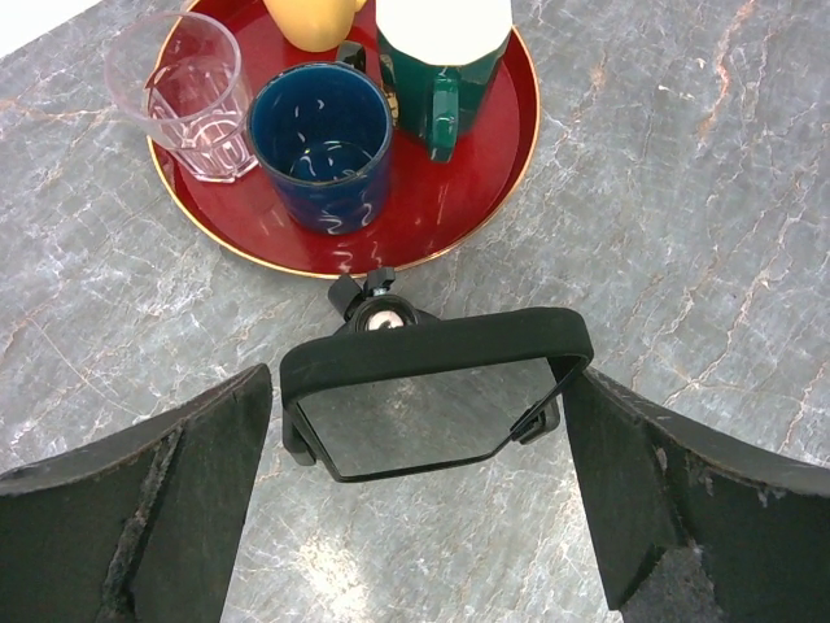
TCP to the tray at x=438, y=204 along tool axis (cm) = 23
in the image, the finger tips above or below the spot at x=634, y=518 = above
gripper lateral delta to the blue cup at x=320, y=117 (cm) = left 7
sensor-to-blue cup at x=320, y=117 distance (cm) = 36
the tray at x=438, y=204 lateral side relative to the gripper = right
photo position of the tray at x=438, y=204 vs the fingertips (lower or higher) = higher
